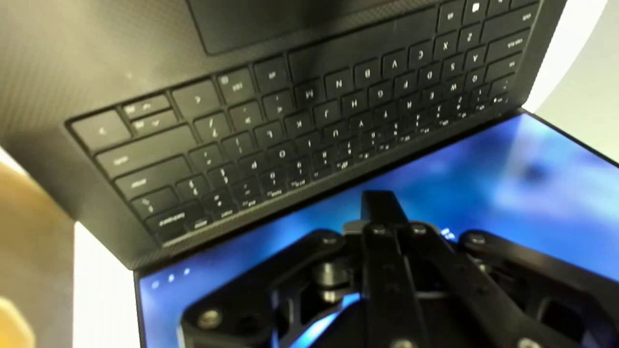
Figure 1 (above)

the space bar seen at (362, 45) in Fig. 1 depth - 198 mm
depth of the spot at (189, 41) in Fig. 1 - 157 mm
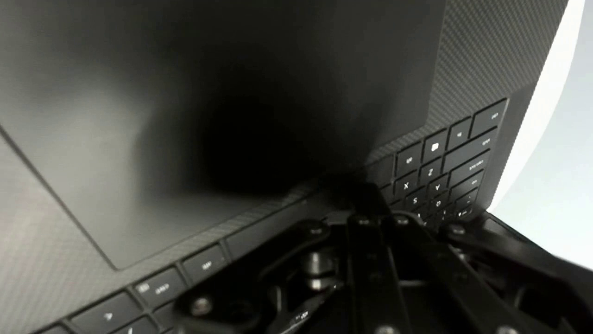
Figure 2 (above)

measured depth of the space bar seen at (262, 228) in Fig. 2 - 151 mm
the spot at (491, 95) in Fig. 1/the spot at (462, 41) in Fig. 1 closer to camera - the spot at (462, 41) in Fig. 1
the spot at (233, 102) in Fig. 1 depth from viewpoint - 186 mm
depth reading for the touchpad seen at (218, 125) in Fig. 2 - 113 mm
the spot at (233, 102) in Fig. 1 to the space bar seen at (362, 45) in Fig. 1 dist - 79 mm
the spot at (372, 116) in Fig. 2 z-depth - 148 mm
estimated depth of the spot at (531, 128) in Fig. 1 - 294 mm
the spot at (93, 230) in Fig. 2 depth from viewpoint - 110 mm
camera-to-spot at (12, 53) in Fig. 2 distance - 77 mm
